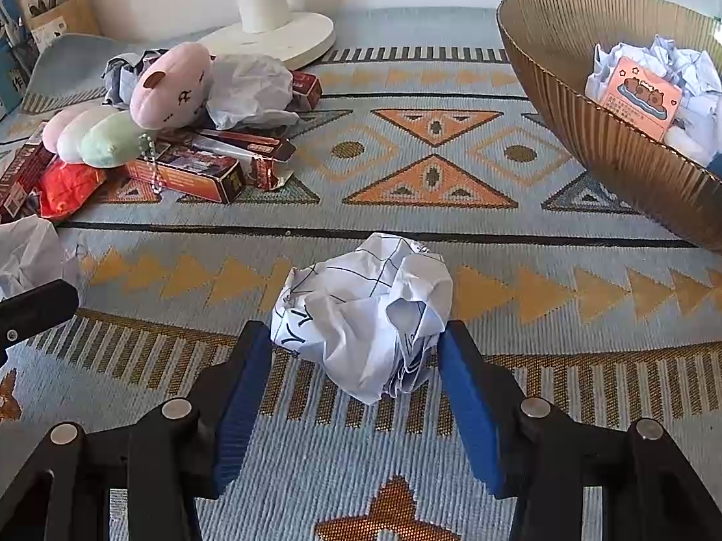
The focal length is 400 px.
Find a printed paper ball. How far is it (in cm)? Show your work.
Pixel: (366, 314)
Edge pixels: (289, 274), (437, 345)
Size in the image = √((437 − 289)² + (345 − 274)²) = 164 px
Actual size ≈ 4.8 cm
Distance = focal length × actual size ÷ size in the image = 400 × 4.8 ÷ 164 = 11.7 cm
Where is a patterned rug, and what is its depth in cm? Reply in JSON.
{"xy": [477, 183], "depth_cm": 20.1}
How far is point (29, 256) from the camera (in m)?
0.14
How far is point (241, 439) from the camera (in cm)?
7.9
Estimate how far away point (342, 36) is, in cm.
36.2
